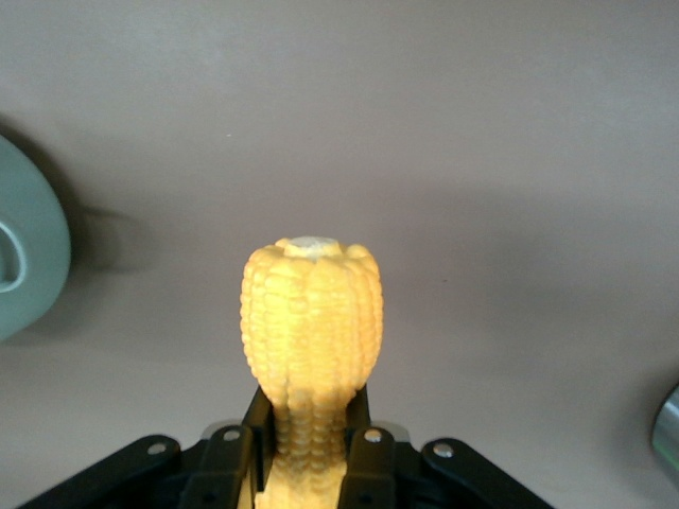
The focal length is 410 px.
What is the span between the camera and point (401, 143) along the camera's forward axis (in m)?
0.41

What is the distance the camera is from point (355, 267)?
0.14 metres

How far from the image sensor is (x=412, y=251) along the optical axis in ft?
1.47

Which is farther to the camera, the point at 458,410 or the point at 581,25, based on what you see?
the point at 458,410

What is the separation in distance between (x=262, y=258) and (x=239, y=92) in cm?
32.0

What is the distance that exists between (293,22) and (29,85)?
0.891 feet

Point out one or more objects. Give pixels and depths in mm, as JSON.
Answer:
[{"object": "corn", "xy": [312, 318], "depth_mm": 127}]

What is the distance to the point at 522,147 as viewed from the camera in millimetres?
409

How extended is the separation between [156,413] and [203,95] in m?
0.40

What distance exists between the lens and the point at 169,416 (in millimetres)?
531

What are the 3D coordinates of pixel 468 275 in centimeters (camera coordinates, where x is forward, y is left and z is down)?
(45.4, -13.9, 2.1)

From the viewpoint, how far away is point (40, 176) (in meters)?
0.41

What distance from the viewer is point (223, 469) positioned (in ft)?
0.33

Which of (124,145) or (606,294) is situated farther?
(606,294)

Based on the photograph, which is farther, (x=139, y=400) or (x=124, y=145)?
(x=139, y=400)

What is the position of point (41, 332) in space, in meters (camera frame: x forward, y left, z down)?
(0.497, 0.367, 0.093)

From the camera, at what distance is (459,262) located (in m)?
0.45

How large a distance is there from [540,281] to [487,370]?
12.5 cm
